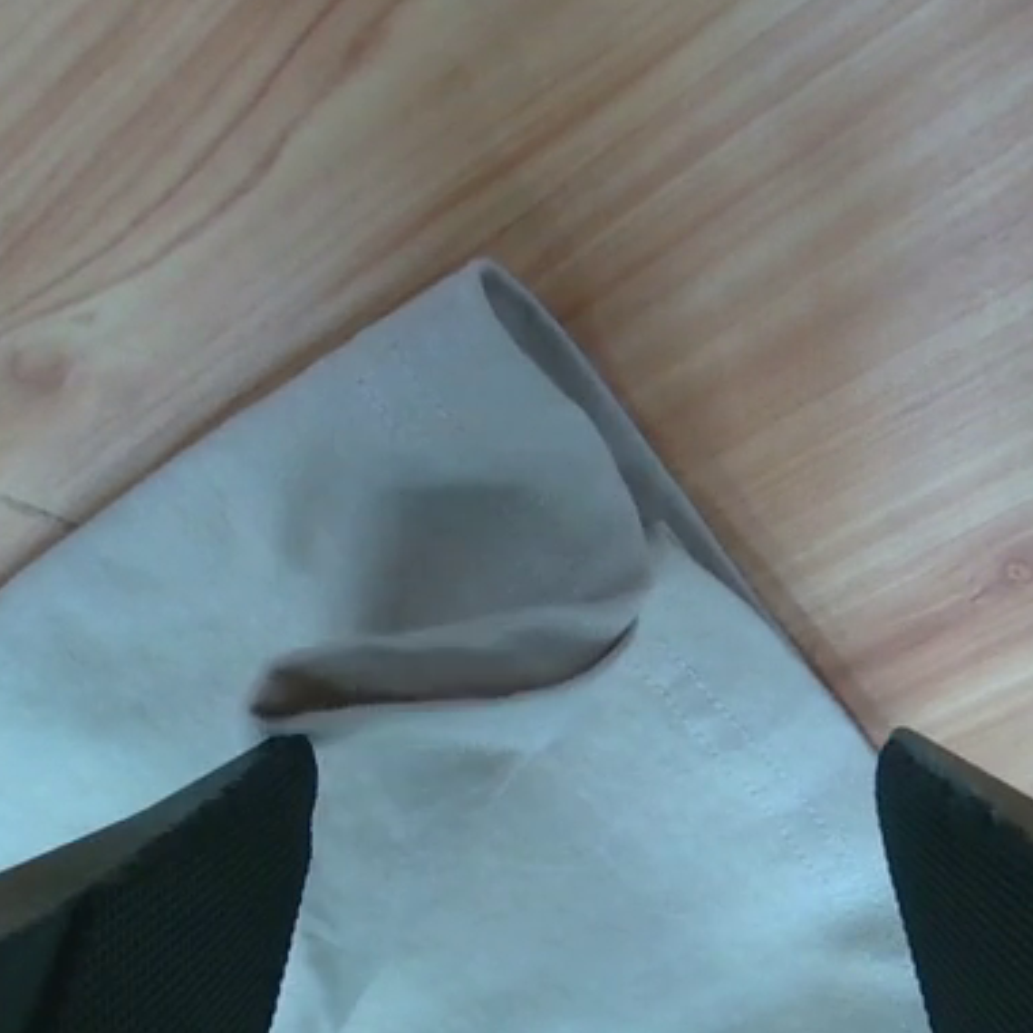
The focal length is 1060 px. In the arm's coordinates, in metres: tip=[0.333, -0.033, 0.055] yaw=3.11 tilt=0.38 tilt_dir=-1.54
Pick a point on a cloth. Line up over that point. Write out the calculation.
Cloth: at (602, 971)
Where the gripper would land: (604, 643)
Error right in the picture ≈ -0.001 m
Error up in the picture ≈ -0.081 m
Picture right, in the arm's axes = (cos(yaw), sin(yaw)) = (cos(3.11), sin(3.11)) = (-1.000, 0.032)
Picture up, in the arm's axes = (-sin(yaw), cos(yaw)) = (-0.032, -1.000)
Move = error right × picture right + error up × picture up = -0.001 × (-1.000, 0.032) + (-0.081) × (-0.032, -1.000) = (0.004, 0.081) m
New position = tip + move = (0.333, -0.033) + (0.004, 0.081) = (0.337, 0.048) m
Length of the move = √(0.004² + 0.081²) = 0.081 m
Lined up already (within 0.02 m)? 0.081 ≥ 0.02, so no
